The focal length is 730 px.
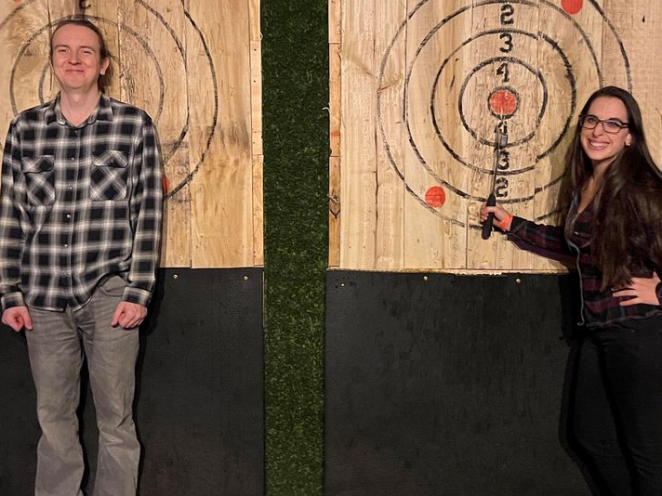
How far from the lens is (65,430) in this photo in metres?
2.22

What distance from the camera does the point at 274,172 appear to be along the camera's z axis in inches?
92.0

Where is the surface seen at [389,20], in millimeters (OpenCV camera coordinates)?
(184, -719, 2259)

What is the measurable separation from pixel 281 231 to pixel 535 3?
109 cm

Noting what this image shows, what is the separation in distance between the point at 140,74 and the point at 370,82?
0.73 metres

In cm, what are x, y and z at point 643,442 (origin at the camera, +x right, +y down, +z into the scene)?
(83, 51, 195)

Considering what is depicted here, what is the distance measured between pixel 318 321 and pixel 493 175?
29.2 inches

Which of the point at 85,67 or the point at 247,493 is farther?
the point at 247,493

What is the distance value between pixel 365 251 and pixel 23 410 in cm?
121

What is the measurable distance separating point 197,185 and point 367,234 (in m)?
0.57

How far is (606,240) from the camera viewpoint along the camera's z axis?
188 cm

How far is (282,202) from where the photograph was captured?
2351 mm

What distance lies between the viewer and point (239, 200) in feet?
7.71

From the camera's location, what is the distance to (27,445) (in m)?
2.41

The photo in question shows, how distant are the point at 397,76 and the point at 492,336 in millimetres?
896

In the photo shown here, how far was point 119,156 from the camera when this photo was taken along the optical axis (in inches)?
82.0

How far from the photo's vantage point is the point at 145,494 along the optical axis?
2438 mm

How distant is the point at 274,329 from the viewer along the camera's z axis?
241cm

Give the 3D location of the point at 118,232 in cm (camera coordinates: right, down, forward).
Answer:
(-61, -5, 210)
